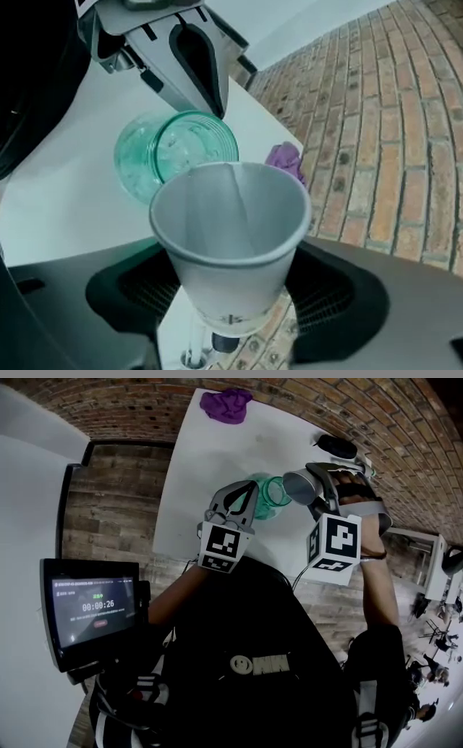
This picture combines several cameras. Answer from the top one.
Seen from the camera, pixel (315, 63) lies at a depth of 27 inches.
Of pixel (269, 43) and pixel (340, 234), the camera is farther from pixel (269, 43).
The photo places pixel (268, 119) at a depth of 18 inches.
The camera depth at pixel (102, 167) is 11 inches.
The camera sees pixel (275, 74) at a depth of 39 inches.
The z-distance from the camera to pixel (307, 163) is 20 inches.
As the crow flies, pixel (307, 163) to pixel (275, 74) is 33 inches.
